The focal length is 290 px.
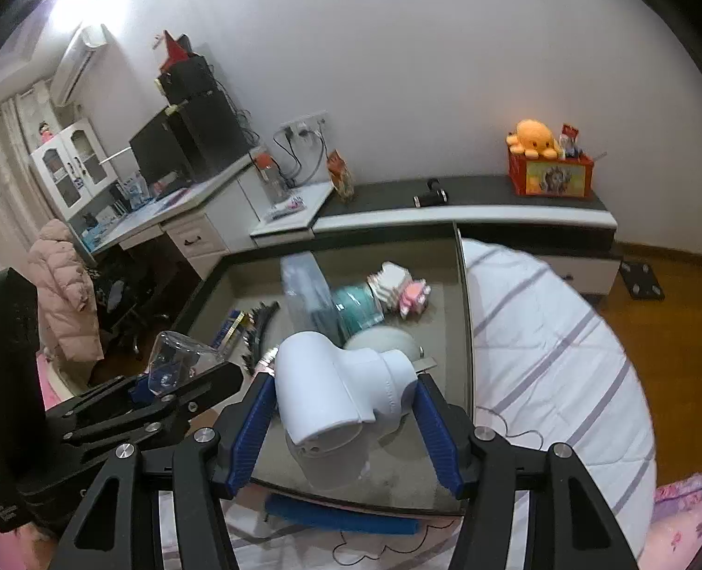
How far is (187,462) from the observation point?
5.5cm

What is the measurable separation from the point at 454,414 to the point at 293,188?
1.462m

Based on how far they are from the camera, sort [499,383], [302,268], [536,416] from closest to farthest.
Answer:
1. [536,416]
2. [499,383]
3. [302,268]

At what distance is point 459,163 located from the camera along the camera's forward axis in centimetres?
110.1

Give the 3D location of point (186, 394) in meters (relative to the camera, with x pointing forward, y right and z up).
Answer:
(0.114, -0.079, -0.051)

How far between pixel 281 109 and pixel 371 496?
139.8cm

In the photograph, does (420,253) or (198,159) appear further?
(198,159)

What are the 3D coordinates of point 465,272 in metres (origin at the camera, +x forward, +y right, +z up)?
(0.198, 0.084, 0.010)

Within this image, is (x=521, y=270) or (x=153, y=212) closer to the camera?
(x=521, y=270)

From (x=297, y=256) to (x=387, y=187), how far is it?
1.047 m

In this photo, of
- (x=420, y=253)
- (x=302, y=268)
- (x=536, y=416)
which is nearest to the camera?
(x=536, y=416)

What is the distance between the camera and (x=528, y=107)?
0.817 m

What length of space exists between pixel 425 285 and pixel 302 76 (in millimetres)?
1193

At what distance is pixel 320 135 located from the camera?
1173mm

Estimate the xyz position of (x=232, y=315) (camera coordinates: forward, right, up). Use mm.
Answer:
(306, -134, -33)

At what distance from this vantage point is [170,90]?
2.710 ft

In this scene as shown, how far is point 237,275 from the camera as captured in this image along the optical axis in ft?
1.147

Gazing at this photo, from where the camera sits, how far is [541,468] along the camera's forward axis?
0.056 m

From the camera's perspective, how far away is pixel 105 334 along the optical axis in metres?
1.474

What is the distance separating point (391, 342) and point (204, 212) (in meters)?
1.045

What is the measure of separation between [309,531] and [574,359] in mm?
235

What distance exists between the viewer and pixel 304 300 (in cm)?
21.6
